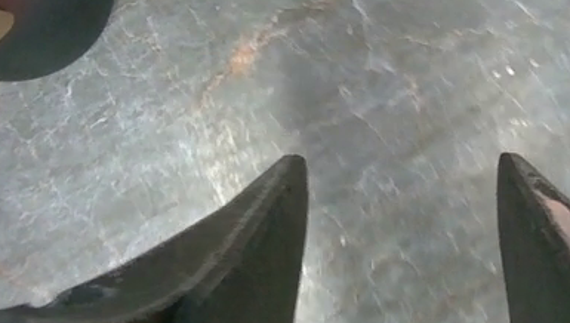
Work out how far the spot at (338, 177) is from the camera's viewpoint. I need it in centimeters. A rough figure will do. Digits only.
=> 33
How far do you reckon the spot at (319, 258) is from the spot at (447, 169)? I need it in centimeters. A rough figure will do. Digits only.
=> 8
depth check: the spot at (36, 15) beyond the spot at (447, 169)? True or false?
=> false
